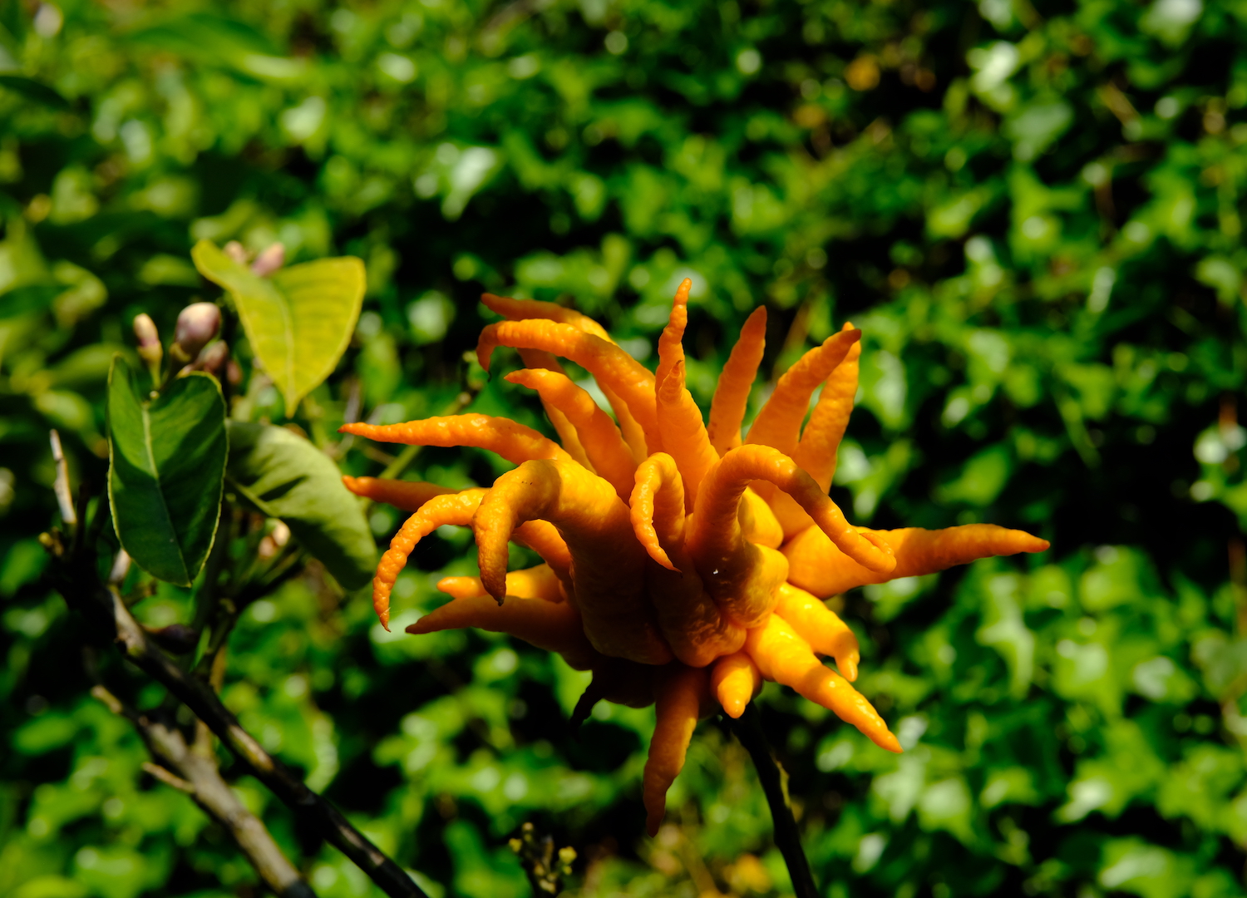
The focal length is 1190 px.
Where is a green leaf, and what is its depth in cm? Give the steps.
Position in the image: (166, 471)
Endpoints: (169, 386), (174, 583)
Size in the image = √((174 − 169)² + (583 − 386)²) = 197 px
Physical size ≈ 5.0 cm
Depth = focal length × physical size / size in the image = 1190 × 5.0 / 197 = 30.2 cm
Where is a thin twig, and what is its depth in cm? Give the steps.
Position in the image: (62, 481)
Endpoints: (54, 431), (70, 525)
Size in the image = √((70 − 54)² + (525 − 431)²) = 95 px
Physical size ≈ 2.7 cm
Depth = focal length × physical size / size in the image = 1190 × 2.7 / 95 = 33.8 cm
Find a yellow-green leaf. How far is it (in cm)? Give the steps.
Position in the image: (292, 314)
Endpoints: (199, 241), (341, 353)
Size in the image = √((341 − 199)² + (353 − 241)²) = 181 px
Physical size ≈ 5.5 cm
Depth = focal length × physical size / size in the image = 1190 × 5.5 / 181 = 36.2 cm
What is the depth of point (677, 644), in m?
0.28
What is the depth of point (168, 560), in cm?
30.0
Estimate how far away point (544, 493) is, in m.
0.25
